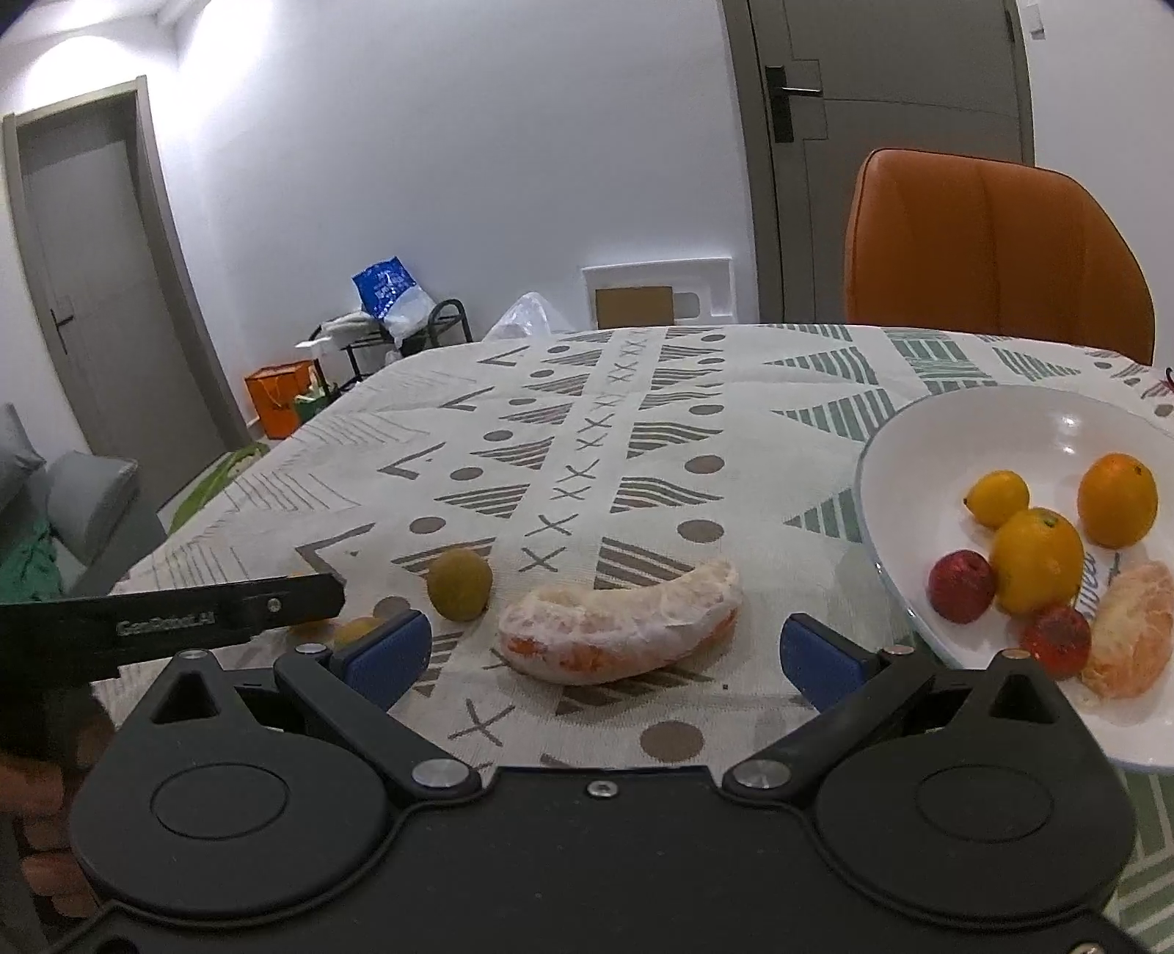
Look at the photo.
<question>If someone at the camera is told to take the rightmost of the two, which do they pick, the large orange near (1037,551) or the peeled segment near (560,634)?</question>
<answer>the large orange</answer>
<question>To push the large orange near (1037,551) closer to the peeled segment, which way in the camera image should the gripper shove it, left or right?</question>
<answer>left</answer>
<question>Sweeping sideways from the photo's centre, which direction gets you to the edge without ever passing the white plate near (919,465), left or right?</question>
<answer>left</answer>
